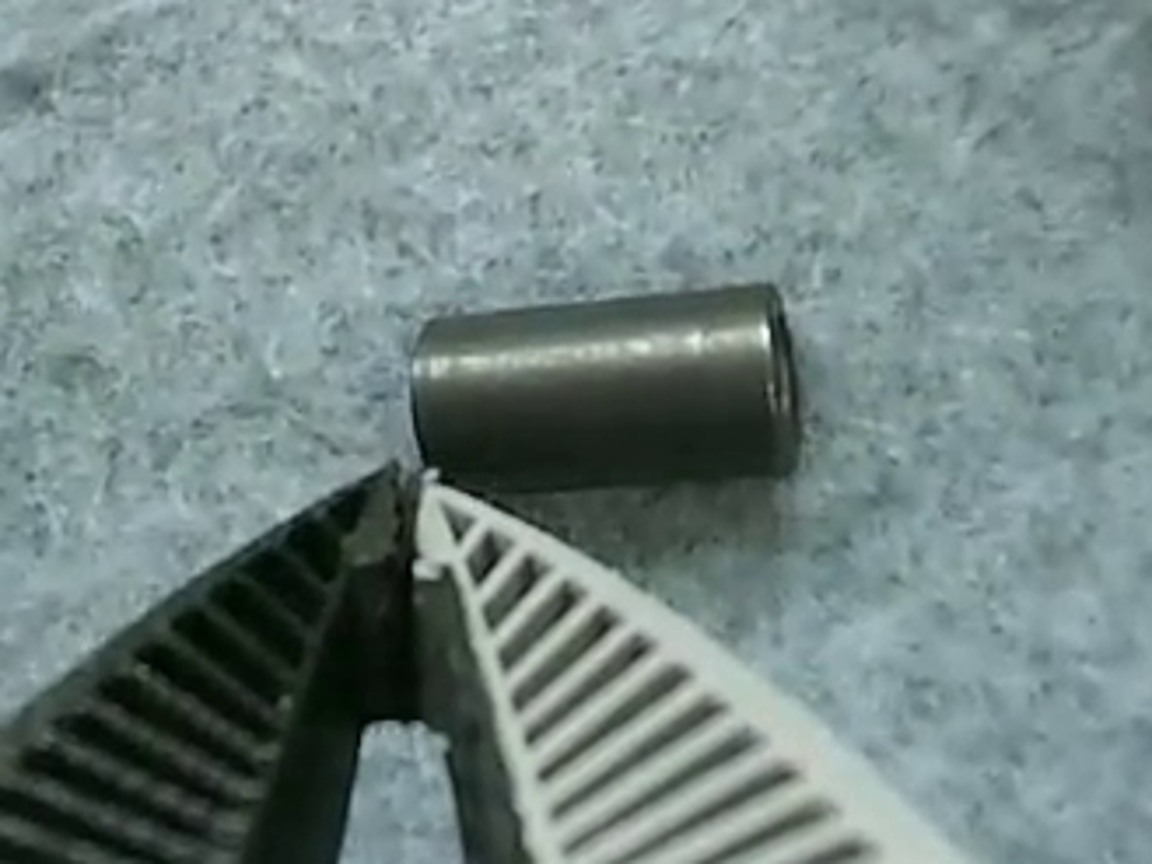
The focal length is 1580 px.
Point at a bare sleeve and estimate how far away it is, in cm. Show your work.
Location: (604, 383)
Endpoints: (411, 403), (795, 379)
Size in the image = √((795 - 411)² + (403 - 379)²) = 385 px
Actual size ≈ 3.5 cm
Distance from the camera = focal length · actual size / size in the image = 1580 · 3.5 / 385 = 14.4 cm
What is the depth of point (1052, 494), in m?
0.142
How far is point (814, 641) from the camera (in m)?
0.146
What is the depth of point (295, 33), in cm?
17.7
